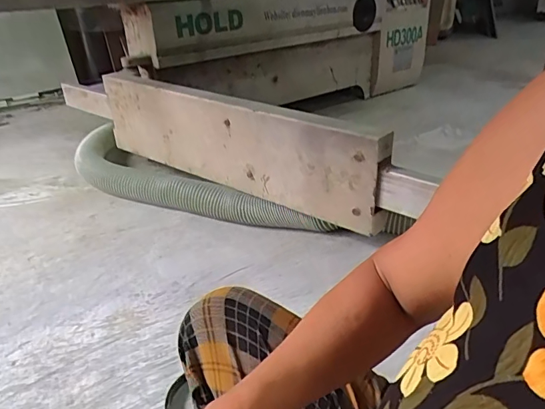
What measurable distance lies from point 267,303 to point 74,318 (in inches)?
26.25

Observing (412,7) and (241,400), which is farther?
(412,7)

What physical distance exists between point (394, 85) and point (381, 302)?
6.725 feet

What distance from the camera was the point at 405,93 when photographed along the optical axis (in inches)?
91.88

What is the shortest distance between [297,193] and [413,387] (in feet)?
3.032

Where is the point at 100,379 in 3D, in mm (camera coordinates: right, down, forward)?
(-323, 330, 854)

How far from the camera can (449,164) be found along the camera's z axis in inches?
69.10

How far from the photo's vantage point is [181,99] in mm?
1310

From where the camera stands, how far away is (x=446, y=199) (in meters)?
0.312

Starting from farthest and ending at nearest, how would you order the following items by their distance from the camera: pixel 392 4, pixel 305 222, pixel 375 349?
pixel 392 4 → pixel 305 222 → pixel 375 349

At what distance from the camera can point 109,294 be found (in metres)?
1.075

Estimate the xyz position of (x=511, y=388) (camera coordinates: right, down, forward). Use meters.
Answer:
(0.107, 0.082, 0.201)

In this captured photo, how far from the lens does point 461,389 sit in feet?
0.734

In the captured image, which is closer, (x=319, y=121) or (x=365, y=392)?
(x=365, y=392)

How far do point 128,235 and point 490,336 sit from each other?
47.36 inches

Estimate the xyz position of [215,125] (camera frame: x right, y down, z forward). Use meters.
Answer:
(-0.159, -0.220, 1.269)

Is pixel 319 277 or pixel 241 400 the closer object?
pixel 241 400

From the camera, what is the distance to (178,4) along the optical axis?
1.404 meters

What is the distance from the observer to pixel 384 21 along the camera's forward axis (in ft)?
6.453

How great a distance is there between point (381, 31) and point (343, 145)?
1197mm

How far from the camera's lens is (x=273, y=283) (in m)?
1.093

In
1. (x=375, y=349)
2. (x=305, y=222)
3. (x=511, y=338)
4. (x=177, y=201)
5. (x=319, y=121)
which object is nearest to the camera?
(x=511, y=338)

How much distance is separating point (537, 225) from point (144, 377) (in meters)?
0.807
